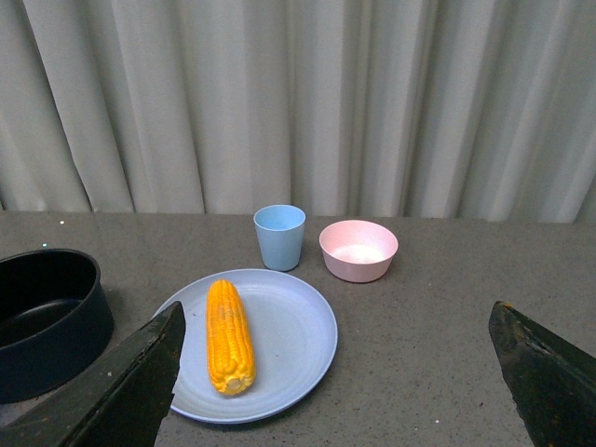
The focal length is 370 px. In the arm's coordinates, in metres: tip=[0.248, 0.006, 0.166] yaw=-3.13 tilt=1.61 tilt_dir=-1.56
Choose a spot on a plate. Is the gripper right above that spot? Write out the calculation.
Plate: pixel (291, 317)
Spot straight below the gripper: below the image
Error right in the image ≈ -0.026 m
Error up in the image ≈ 0.294 m
Image right, in the arm's axes = (cos(yaw), sin(yaw)) = (cos(-3.13), sin(-3.13)) = (-1.000, -0.012)
Image up, in the arm's axes = (-sin(yaw), cos(yaw)) = (0.012, -1.000)
Move = error right · image right + error up · image up = -0.026 · (-1.000, -0.012) + 0.294 · (0.012, -1.000) = (0.030, -0.294) m
Target = tip + move = (0.248, 0.006) + (0.030, -0.294) = (0.278, -0.288) m
Length of the move = √(0.030² + (-0.294)²) = 0.296 m
Lined up (within 0.02 m)? 0.296 ≥ 0.02, so no
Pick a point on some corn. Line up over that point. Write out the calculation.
Corn: pixel (230, 356)
Spot straight below the gripper: below the image
Error right in the image ≈ -0.083 m
Error up in the image ≈ 0.191 m
Image right, in the arm's axes = (cos(yaw), sin(yaw)) = (cos(-3.13), sin(-3.13)) = (-1.000, -0.012)
Image up, in the arm's axes = (-sin(yaw), cos(yaw)) = (0.012, -1.000)
Move = error right · image right + error up · image up = -0.083 · (-1.000, -0.012) + 0.191 · (0.012, -1.000) = (0.085, -0.190) m
Target = tip + move = (0.248, 0.006) + (0.085, -0.190) = (0.333, -0.184) m
Length of the move = √(0.085² + (-0.190)²) = 0.208 m
Lined up already (within 0.02 m)? 0.208 ≥ 0.02, so no
